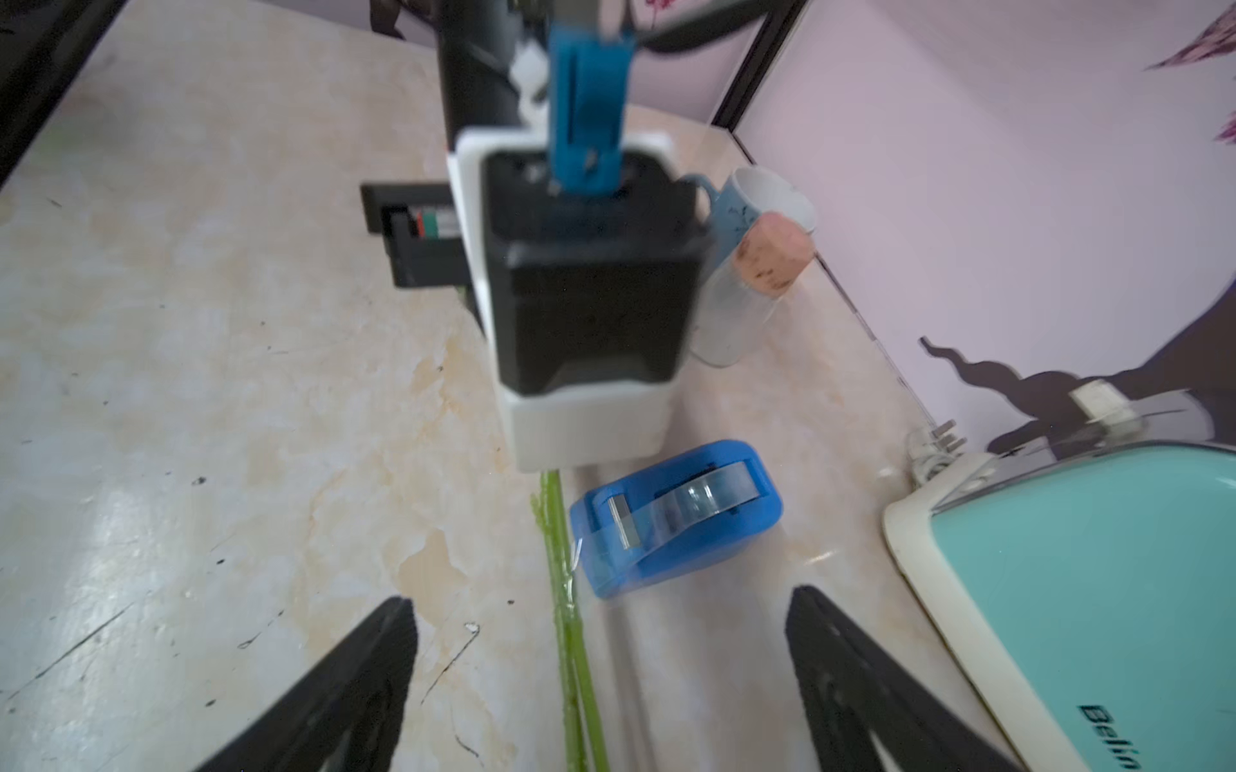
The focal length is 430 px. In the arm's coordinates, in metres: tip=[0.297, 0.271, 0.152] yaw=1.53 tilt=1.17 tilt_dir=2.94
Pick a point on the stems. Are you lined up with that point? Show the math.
Stems: pixel (564, 601)
Where the gripper would land if it went straight down: (491, 684)
Gap right in the picture: about 0.034 m
Gap up in the picture: about 0.035 m
Picture right, in the arm's axes = (cos(yaw), sin(yaw)) = (cos(1.53), sin(1.53)) = (0.041, 0.999)
Picture up, in the arm's axes = (-sin(yaw), cos(yaw)) = (-0.999, 0.041)
Move = gap right * picture right + gap up * picture up = 0.034 * (0.041, 0.999) + 0.035 * (-0.999, 0.041) = (-0.034, 0.035) m
Target = tip + move = (0.297, 0.271) + (-0.034, 0.035) = (0.263, 0.306) m
Length of the move = sqrt((-0.034)^2 + 0.035^2) = 0.049 m
Lined up (within 0.02 m)? 0.049 >= 0.02, so no
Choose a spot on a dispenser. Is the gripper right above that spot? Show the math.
Dispenser: pixel (669, 561)
Where the gripper would land if it went straight down: (491, 684)
Gap right in the picture: about 0.082 m
Gap up in the picture: about 0.052 m
Picture right, in the arm's axes = (cos(yaw), sin(yaw)) = (cos(1.53), sin(1.53)) = (0.041, 0.999)
Picture up, in the arm's axes = (-sin(yaw), cos(yaw)) = (-0.999, 0.041)
Move = gap right * picture right + gap up * picture up = 0.082 * (0.041, 0.999) + 0.052 * (-0.999, 0.041) = (-0.049, 0.084) m
Target = tip + move = (0.297, 0.271) + (-0.049, 0.084) = (0.248, 0.355) m
Length of the move = sqrt((-0.049)^2 + 0.084^2) = 0.097 m
Lined up (within 0.02 m)? 0.097 >= 0.02, so no
